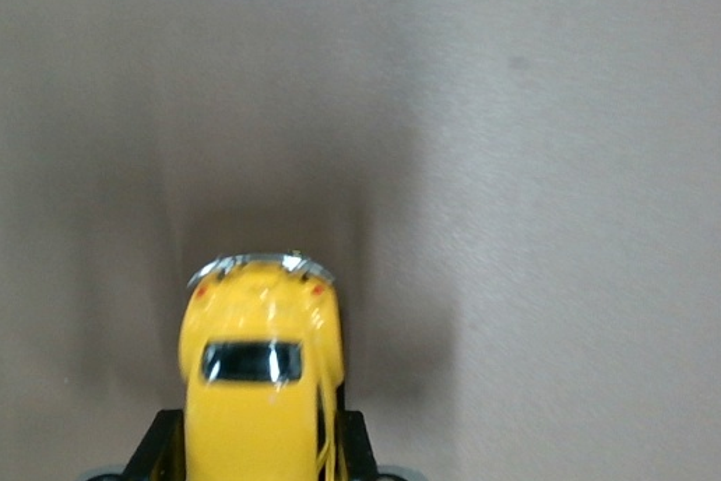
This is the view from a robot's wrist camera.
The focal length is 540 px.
> Is the car near 261,353 left or right of the gripper, and by how much (centimeters)?
0.3 cm right
> image from the wrist: is it up or down to get on the car near 261,353
Options: down | up
up
